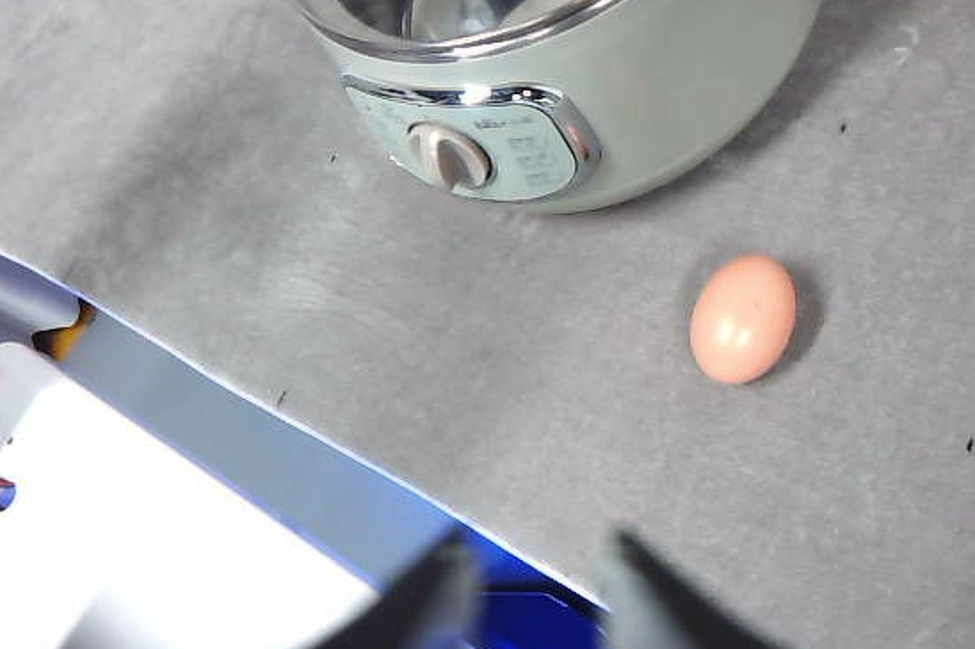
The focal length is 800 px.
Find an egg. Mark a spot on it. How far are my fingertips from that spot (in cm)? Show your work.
Where the fingertips would meet: pixel (538, 541), depth: about 13.4 cm
Egg: pixel (744, 313), depth: about 34.2 cm
Forward = object depth - fingertip depth = 34.2 - 13.4 = 20.8 cm
Right of the fingertips: about 8.8 cm
Down from the fingertips: about -5.7 cm
Distance = sqrt(forward^2 + right^2 + down^2) = sqrt(20.8^2 + 8.8^2 + (-5.7)^2) = 23.3 cm
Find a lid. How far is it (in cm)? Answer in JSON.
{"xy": [408, 11], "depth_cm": 45.8}
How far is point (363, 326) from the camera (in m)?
0.46
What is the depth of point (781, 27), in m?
0.36
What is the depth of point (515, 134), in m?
0.34
